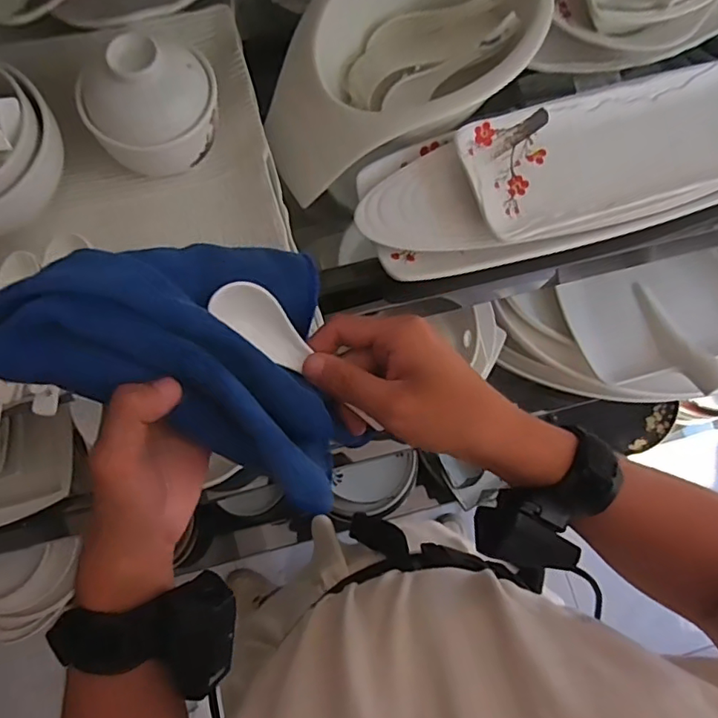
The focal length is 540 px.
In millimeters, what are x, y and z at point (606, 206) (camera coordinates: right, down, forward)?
(217, -132, 506)

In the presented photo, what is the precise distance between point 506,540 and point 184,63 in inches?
16.40

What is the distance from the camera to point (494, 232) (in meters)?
0.480

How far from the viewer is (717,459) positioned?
4.791ft

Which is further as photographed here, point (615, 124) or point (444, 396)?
point (615, 124)

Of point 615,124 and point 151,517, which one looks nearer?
point 151,517

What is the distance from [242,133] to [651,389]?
0.589 metres

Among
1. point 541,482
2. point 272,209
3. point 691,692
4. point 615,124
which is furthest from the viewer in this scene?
point 615,124

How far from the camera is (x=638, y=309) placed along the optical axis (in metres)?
0.800

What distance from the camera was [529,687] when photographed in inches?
9.53

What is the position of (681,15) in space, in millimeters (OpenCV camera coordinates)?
(315, -332, 584)

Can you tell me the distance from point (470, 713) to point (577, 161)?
0.463 meters

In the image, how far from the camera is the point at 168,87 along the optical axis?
0.425 m

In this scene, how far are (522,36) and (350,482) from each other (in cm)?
80.7

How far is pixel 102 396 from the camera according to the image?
25.8 centimetres

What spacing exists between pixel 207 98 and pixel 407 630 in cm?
42.0

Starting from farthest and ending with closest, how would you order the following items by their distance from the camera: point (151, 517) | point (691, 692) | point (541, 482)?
point (541, 482) > point (151, 517) > point (691, 692)

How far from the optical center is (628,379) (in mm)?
737

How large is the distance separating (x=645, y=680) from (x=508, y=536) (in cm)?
9.9

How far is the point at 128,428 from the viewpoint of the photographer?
245 millimetres

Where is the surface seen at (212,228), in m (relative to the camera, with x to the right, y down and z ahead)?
(-0.131, -0.114, 0.492)

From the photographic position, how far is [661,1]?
573 millimetres

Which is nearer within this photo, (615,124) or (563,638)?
(563,638)
